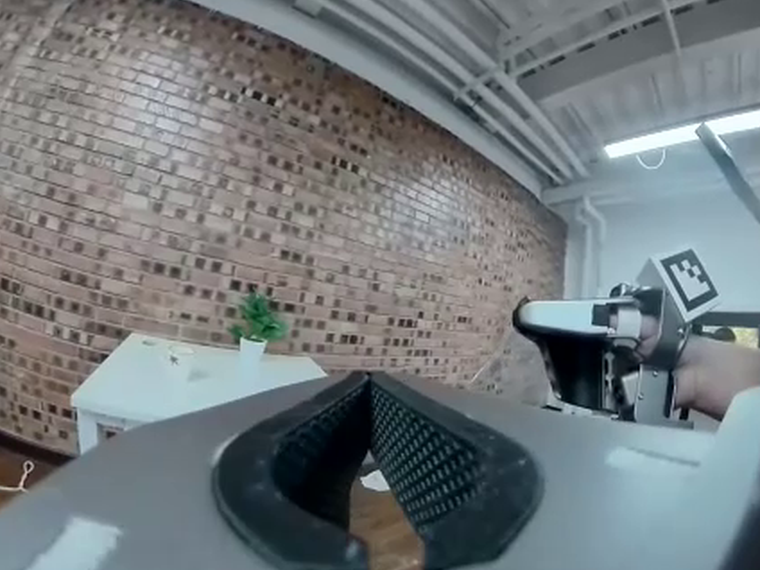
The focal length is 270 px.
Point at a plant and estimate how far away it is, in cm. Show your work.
Location: (259, 325)
Opposite edges: (240, 312), (284, 333)
Span in the image = √((284 − 240)² + (333 − 312)²) = 49 px
Real span ≈ 19.5 cm
Distance = focal length × real span / span in the image = 270 × 19.5 / 49 = 107.4 cm
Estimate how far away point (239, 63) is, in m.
1.121
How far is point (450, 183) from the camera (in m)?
1.815
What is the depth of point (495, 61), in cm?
137.0
